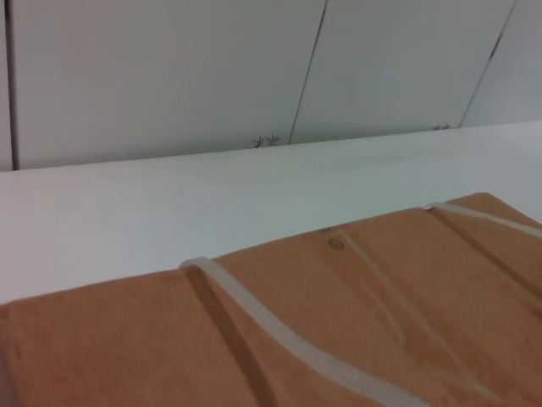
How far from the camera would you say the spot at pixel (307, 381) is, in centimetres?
31.2 cm
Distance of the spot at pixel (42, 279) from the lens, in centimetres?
36.5 cm
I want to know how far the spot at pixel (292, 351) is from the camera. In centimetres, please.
33.0 cm
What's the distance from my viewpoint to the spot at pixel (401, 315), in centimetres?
38.5 cm
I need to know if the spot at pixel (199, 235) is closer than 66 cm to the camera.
yes
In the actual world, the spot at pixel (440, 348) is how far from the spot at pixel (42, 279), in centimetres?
28.3 cm
